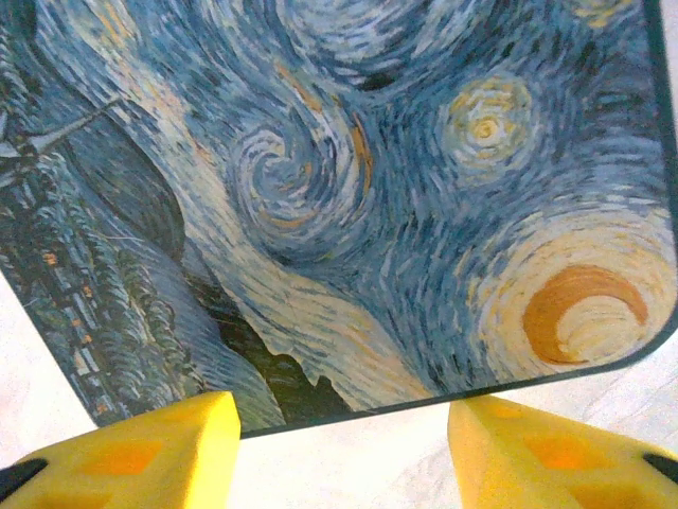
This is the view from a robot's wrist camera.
Q: Report the depth value at the spot at pixel (576, 464).
A: The z-distance from the camera to the spot at pixel (576, 464) is 2.6 inches.
Q: Compute the depth of the spot at pixel (264, 279) in camera coordinates.
A: The distance between the camera and the spot at pixel (264, 279) comes out to 3.5 inches.
Q: What depth would a depth sensor at the camera report for the spot at pixel (410, 434)?
A: The spot at pixel (410, 434) sits 7.0 inches from the camera.
Q: How far into the scene is the spot at pixel (575, 104), counting from the camera?
A: From the lens, the spot at pixel (575, 104) is about 2.9 inches away.
Q: The spot at pixel (373, 90) or the spot at pixel (157, 395): which one is farther away from the camera?
A: Of the pair the spot at pixel (373, 90) and the spot at pixel (157, 395), the one farther out is the spot at pixel (157, 395).
